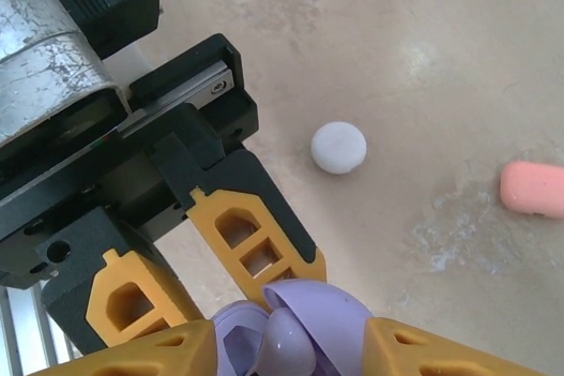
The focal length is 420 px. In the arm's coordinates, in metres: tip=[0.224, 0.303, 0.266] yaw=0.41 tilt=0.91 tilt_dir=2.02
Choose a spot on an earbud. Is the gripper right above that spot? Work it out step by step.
Earbud: at (285, 350)
Where the gripper would land: (291, 339)
Error right in the picture ≈ -0.001 m
Error up in the picture ≈ -0.003 m
Picture right, in the arm's axes = (cos(yaw), sin(yaw)) = (cos(0.41), sin(0.41)) = (0.917, 0.399)
Picture up, in the arm's axes = (-sin(yaw), cos(yaw)) = (-0.399, 0.917)
Move = error right * picture right + error up * picture up = -0.001 * (0.917, 0.399) + (-0.003) * (-0.399, 0.917) = (0.000, -0.003) m
New position = tip + move = (0.224, 0.303) + (0.000, -0.003) = (0.224, 0.300) m
Distance to move = sqrt(0.000^2 + (-0.003)^2) = 0.003 m
Lined up (within 0.02 m)? 0.003 < 0.02, so yes
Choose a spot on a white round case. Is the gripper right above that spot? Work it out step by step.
White round case: at (337, 147)
Where the gripper would land: (291, 339)
Error right in the picture ≈ 0.028 m
Error up in the picture ≈ 0.182 m
Picture right, in the arm's axes = (cos(yaw), sin(yaw)) = (cos(0.41), sin(0.41)) = (0.917, 0.399)
Picture up, in the arm's axes = (-sin(yaw), cos(yaw)) = (-0.399, 0.917)
Move = error right * picture right + error up * picture up = 0.028 * (0.917, 0.399) + 0.182 * (-0.399, 0.917) = (-0.047, 0.178) m
New position = tip + move = (0.224, 0.303) + (-0.047, 0.178) = (0.177, 0.481) m
Distance to move = sqrt((-0.047)^2 + 0.178^2) = 0.184 m
Lined up (within 0.02 m)? 0.184 >= 0.02, so no
